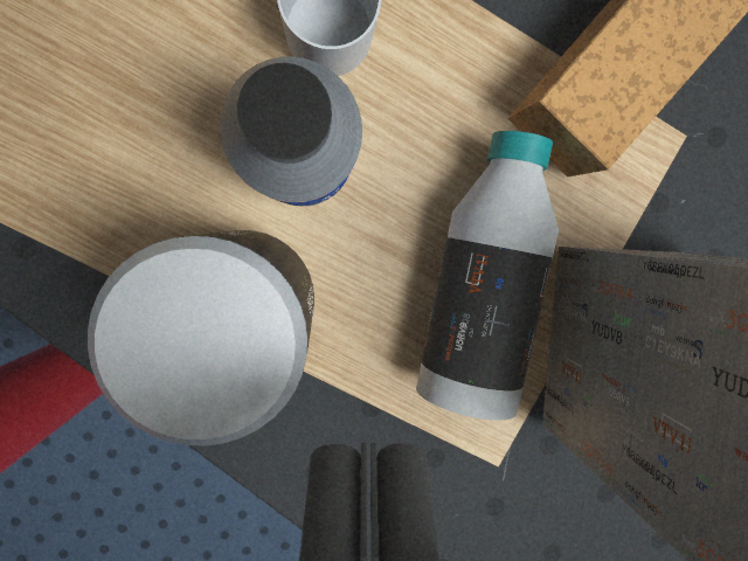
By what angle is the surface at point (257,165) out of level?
57°
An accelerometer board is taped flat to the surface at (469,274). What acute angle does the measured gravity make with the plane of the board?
47°
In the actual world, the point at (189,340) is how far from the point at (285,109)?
0.083 meters
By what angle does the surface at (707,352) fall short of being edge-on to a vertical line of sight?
0°
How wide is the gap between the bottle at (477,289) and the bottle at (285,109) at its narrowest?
0.055 meters
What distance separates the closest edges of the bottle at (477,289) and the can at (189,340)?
0.060 meters
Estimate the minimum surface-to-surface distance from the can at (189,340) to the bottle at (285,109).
0.019 meters
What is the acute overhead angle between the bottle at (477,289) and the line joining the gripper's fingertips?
79°
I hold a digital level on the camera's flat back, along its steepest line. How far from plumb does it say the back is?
82°
